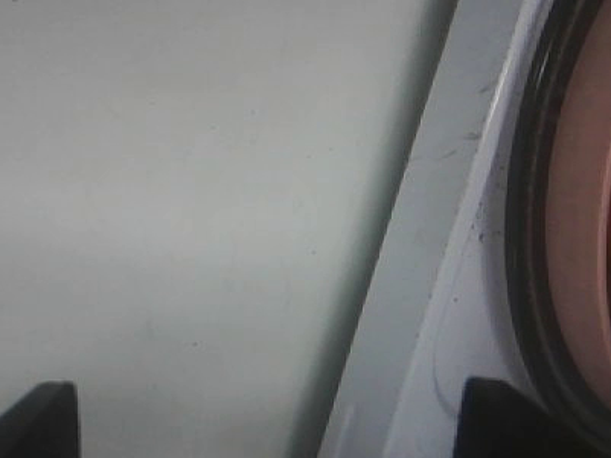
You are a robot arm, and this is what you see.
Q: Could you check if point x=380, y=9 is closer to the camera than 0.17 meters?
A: no
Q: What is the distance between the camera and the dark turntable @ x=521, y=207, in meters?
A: ~0.237 meters
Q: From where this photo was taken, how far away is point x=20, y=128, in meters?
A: ~0.202 meters
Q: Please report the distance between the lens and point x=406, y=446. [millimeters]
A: ~246 millimeters
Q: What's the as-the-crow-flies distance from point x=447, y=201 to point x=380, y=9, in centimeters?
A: ~7.1 centimeters
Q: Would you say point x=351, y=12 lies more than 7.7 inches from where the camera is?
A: yes
